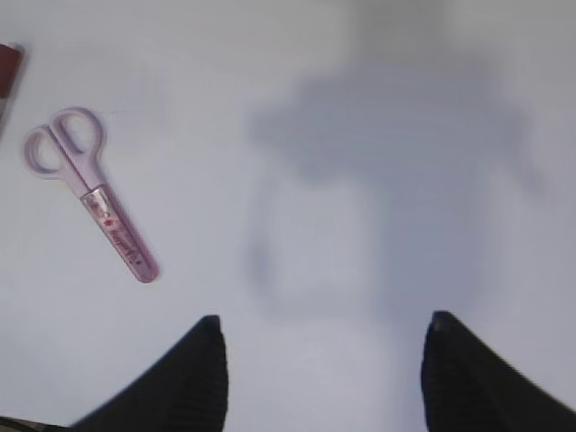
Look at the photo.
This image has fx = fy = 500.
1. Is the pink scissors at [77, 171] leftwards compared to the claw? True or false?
True
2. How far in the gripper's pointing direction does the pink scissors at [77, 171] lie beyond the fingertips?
Approximately 21.2 centimeters
